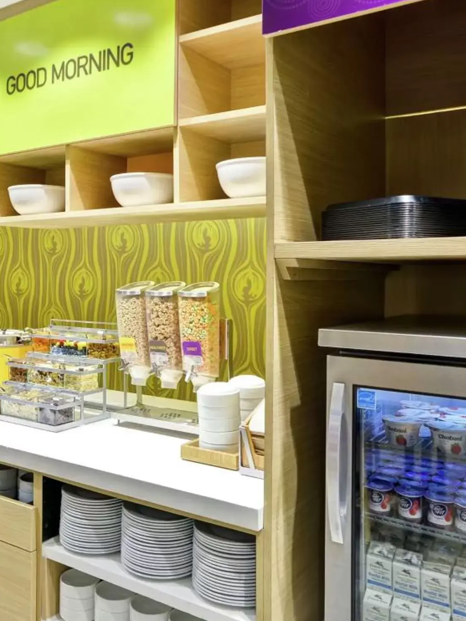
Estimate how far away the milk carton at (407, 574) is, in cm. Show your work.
Edges: (408, 549), (405, 596)
Real size ~ 9.3 cm
Apparent size = sqrt((408 - 405)**2 + (596 - 549)**2) = 47 px
Focal length ~ 640 px
Distance from the camera = focal length * real size / apparent size = 640 * 9.3 / 47 = 126.6 cm
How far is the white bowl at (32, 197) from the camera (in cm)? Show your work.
Edges: (9, 200), (65, 197)
Real size ~ 20.0 cm
Apparent size = sqrt((65 - 9)**2 + (200 - 197)**2) = 56 px
Distance from the camera = focal length * real size / apparent size = 640 * 20.0 / 56 = 228.6 cm
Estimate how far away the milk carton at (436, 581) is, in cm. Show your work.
Edges: (436, 561), (434, 606)
Real size ~ 8.8 cm
Apparent size = sqrt((436 - 434)**2 + (606 - 561)**2) = 45 px
Distance from the camera = focal length * real size / apparent size = 640 * 8.8 / 45 = 125.2 cm
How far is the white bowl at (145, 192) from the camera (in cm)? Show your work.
Edges: (112, 190), (173, 185)
Real size ~ 19.2 cm
Apparent size = sqrt((173 - 112)**2 + (190 - 185)**2) = 61 px
Distance from the camera = focal length * real size / apparent size = 640 * 19.2 / 61 = 201.4 cm
